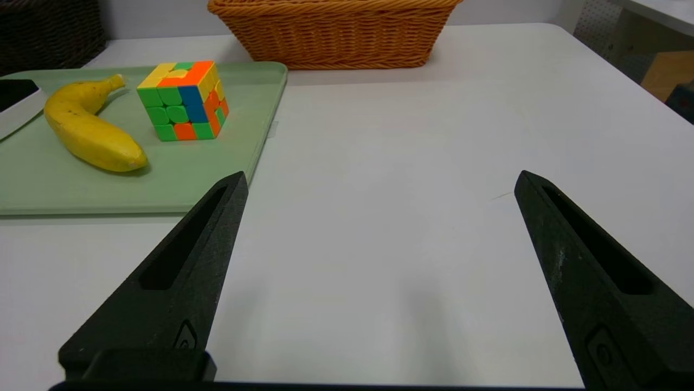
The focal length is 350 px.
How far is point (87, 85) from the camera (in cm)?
37.7
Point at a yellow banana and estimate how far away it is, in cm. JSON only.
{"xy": [97, 142], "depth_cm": 28.6}
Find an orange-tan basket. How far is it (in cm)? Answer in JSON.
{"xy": [312, 34], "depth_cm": 41.3}
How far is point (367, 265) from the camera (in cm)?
22.3
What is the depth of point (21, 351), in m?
0.190
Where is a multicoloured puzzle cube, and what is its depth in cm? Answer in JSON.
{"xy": [179, 91], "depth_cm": 30.2}
